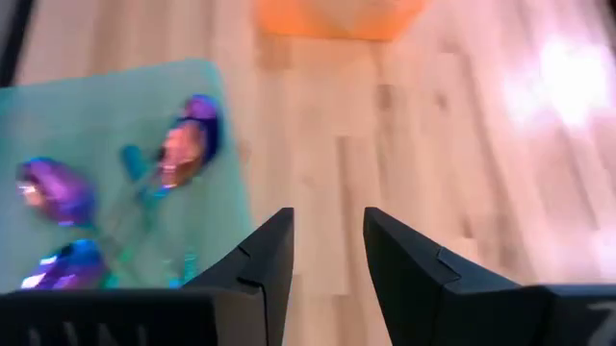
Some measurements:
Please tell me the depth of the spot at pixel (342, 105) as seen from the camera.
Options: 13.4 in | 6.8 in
13.4 in
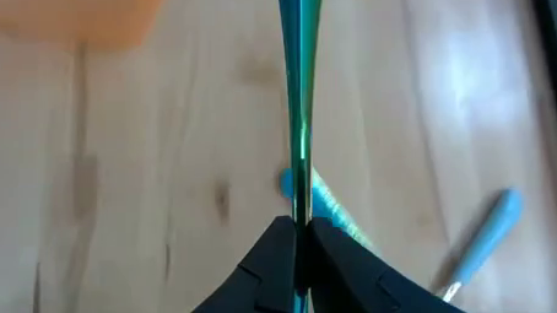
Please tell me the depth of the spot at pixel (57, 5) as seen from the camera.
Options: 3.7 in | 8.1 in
8.1 in
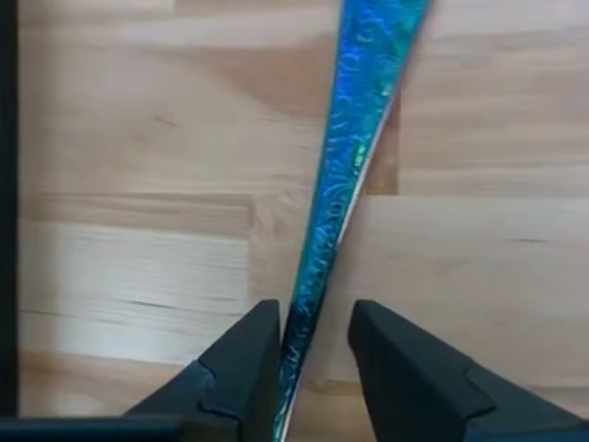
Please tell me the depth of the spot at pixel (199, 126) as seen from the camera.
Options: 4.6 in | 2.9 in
4.6 in
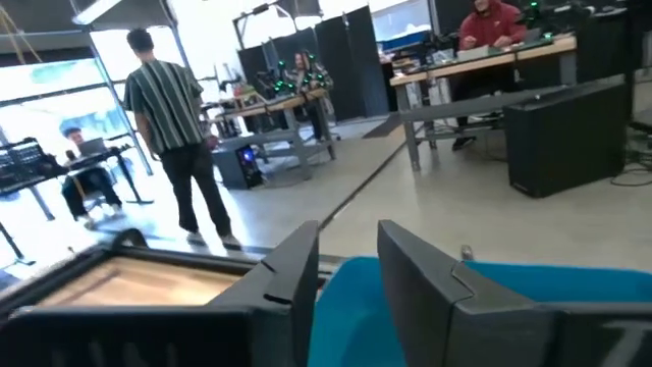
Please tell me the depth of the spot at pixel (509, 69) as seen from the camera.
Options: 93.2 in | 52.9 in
93.2 in
